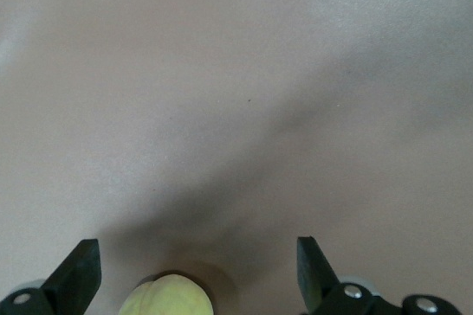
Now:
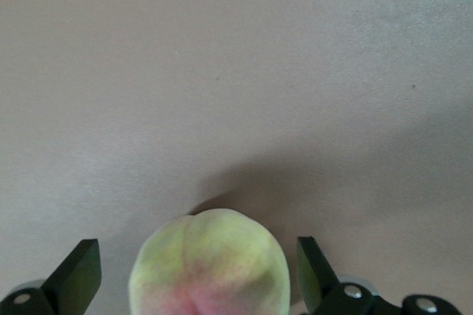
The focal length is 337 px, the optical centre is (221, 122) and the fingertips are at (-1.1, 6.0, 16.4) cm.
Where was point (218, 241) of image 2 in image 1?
[158, 310]
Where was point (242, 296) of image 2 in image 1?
out of view
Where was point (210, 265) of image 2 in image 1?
out of view
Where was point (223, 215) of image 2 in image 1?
[166, 285]
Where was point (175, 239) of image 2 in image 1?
[135, 308]
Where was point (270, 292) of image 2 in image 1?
out of view
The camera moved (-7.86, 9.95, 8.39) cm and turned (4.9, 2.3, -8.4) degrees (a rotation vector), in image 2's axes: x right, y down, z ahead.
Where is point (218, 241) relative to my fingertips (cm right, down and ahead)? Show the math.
In image 1: (158, 310)
Lens distortion: small
Corrected for the turn = (158, 310) rotated by (-4.9, -2.3, 8.4) degrees = (109, 339)
Shift in x = 109 - 218 = -109 px
Pixels from centre = 109 - 221 = -112 px
Depth = (focal length * move right - pixels from centre * move ahead) / shift = (337 * (-7.86) - (-112) * 8.39) / (-109) = (-2648.82 - (-939.68)) / (-109) = -1709.14 / (-109) = 15.7 cm
Right of the camera = (x - centre x) * depth / focal length = (218 - 221) * 15.7 / 337 = -0.1 cm
Down from the camera = (y - centre y) * depth / focal length = (241 - 122) * 15.7 / 337 = 5.5 cm
Offset = (right, down, depth) - fingertips = (-0.1, 5.5, 15.7) - (-1.1, 6.0, 16.4) = (1.0, -0.5, -0.7) cm
Would closing now pinch that exact spot? yes
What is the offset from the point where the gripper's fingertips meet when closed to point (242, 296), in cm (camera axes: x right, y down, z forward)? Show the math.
In image 1: out of view, so can't triangulate
Depth ≈ 14.9 cm
Right of the camera = (x - centre x) * depth / focal length = (242 - 221) * 14.9 / 337 = 0.9 cm
Down from the camera = (y - centre y) * depth / focal length = (296 - 122) * 14.9 / 337 = 7.7 cm
Offset = (right, down, depth) - fingertips = (0.9, 7.7, 14.9) - (-1.1, 6.0, 16.4) = (2.0, 1.7, -1.5) cm
Would closing now pinch that exact spot? maybe
